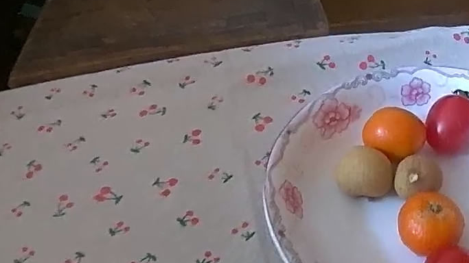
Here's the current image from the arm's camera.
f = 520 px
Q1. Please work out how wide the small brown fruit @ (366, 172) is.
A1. 1.2 inches

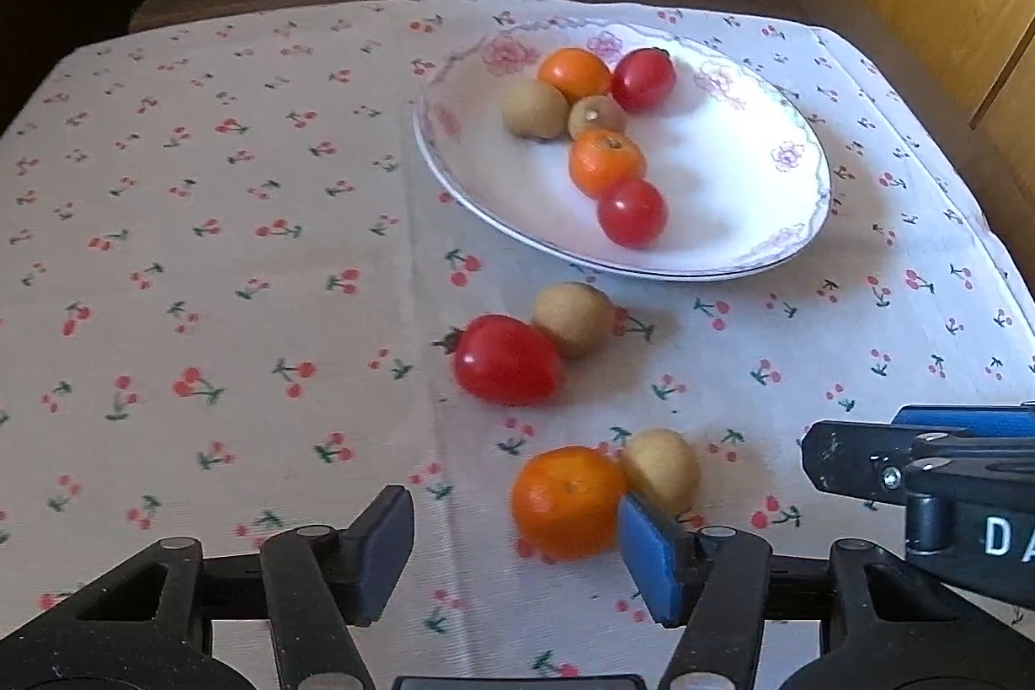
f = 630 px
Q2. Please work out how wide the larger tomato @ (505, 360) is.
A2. 1.4 inches

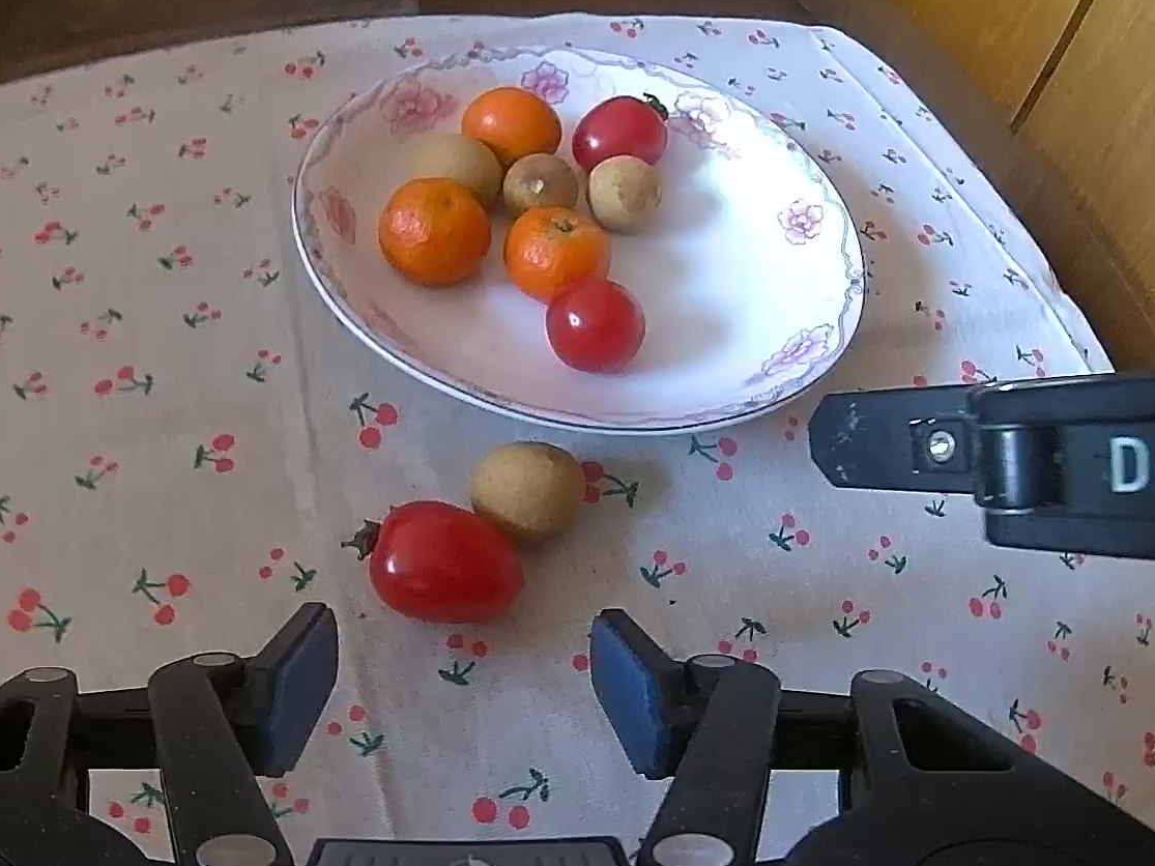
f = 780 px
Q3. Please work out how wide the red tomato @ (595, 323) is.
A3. 1.1 inches

